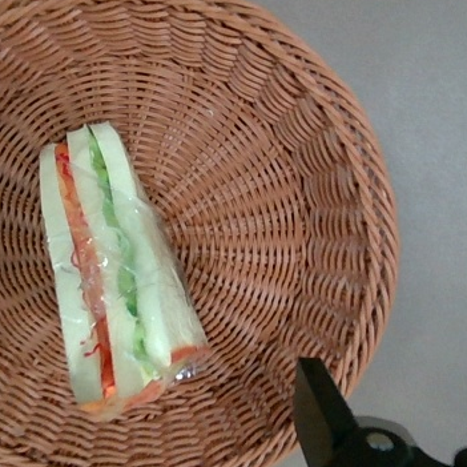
Would it be wrong to say the sandwich is in the left half of the picture? no
Starting at the middle of the photo, does the path to the sandwich head away from or towards the left border? towards
